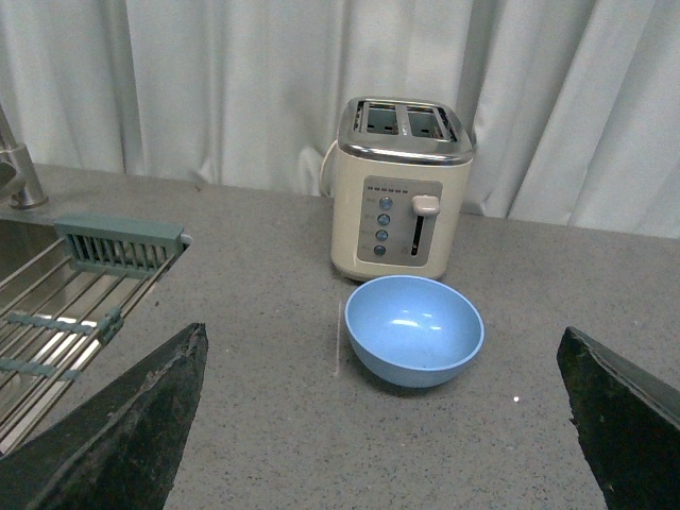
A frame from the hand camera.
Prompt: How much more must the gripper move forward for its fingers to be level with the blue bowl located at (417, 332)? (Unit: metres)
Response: 0.286 m

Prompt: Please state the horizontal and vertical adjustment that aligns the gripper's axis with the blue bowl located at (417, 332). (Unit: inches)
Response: 3.0 in to the right / 9.2 in down

